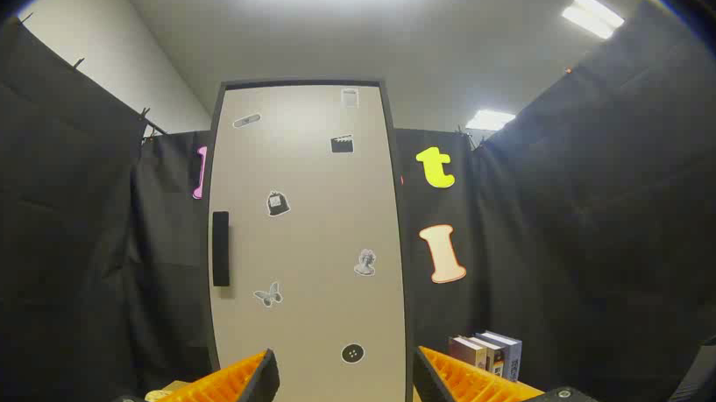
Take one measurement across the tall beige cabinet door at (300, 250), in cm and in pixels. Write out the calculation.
True size ≈ 34.4 cm
Endpoints: (209, 255), (402, 245)
Size in pixels = √((402 − 209)² + (255 − 245)²) = 193 px
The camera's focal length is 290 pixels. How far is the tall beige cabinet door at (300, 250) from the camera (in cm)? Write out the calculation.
Distance from the camera = focal length × true size / size in pixels = 290 × 34.4 / 193 = 51.7 cm
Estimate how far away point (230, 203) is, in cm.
49.0
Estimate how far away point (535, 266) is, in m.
1.103
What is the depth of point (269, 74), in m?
2.305
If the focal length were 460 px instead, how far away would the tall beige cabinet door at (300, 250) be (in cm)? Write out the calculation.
Distance from the camera = focal length × true size / size in pixels = 460 × 34.4 / 193 = 82.0 cm
